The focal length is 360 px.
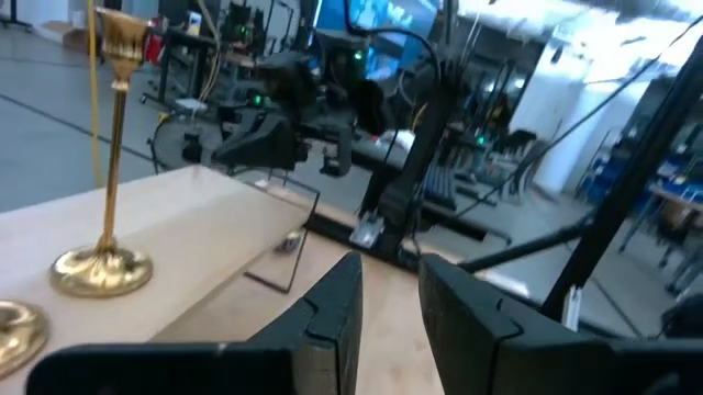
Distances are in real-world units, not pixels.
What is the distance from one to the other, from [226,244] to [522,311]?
354mm

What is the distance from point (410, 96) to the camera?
55.7cm

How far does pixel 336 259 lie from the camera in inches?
28.35

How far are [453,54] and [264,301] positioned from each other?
0.515 m

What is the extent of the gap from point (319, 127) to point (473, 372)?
1.068 ft

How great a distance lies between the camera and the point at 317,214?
0.848m

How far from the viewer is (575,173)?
4898 millimetres

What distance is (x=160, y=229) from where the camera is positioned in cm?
36.2

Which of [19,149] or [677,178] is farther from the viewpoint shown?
[677,178]

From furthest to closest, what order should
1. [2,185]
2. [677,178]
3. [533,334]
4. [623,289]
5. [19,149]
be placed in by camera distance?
[677,178], [623,289], [19,149], [2,185], [533,334]

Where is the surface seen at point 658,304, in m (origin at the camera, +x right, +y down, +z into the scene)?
(2.830, 0.964, 3.270)

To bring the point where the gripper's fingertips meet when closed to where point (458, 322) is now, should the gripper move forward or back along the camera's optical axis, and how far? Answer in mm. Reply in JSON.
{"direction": "back", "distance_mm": 35}

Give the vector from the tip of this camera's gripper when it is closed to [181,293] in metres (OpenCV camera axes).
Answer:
(-0.152, 0.057, 0.181)

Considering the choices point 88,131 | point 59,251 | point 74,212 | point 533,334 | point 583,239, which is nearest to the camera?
point 533,334

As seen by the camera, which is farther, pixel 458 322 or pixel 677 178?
pixel 677 178

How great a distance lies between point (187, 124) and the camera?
254.3 cm

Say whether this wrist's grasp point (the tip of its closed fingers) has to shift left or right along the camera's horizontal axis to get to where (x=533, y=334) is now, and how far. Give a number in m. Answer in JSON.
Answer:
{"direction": "right", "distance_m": 0.020}

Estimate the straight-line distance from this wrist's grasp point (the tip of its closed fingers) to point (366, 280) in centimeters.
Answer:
58.5

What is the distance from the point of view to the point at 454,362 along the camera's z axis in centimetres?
7.8

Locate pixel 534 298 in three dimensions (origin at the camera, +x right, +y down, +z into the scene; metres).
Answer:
(0.404, 0.220, 0.793)

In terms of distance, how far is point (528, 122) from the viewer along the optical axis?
4.620 meters

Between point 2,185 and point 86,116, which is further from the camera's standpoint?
point 86,116

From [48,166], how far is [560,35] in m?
5.203

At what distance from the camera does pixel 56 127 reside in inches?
118.02

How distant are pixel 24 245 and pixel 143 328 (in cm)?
13.3

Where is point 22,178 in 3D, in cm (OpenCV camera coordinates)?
(-207.0, -14.2, 219.2)

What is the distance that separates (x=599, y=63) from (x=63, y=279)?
5340 millimetres
